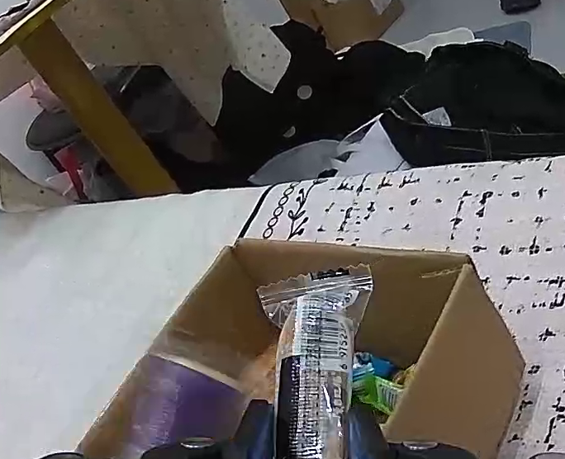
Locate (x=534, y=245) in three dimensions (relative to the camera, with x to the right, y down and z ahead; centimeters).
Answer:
(15.5, 0.9, 35.9)

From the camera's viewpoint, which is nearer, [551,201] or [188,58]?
[551,201]

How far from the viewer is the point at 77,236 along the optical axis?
0.749 m

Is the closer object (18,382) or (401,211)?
(401,211)

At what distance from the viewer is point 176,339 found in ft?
1.070

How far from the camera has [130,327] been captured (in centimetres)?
53.3

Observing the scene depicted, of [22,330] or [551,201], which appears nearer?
[551,201]

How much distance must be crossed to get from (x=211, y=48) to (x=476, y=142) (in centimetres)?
55.2

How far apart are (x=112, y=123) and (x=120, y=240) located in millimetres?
433

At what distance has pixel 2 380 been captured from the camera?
59.4 cm

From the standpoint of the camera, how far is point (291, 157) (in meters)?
1.425

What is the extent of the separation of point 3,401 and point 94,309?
13.6cm

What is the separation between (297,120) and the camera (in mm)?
1474

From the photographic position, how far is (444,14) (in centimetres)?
181.0

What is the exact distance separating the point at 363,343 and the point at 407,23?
5.760 ft

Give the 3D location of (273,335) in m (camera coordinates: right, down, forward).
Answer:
(-0.006, 0.065, 0.376)

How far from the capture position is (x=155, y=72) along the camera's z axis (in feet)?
4.748
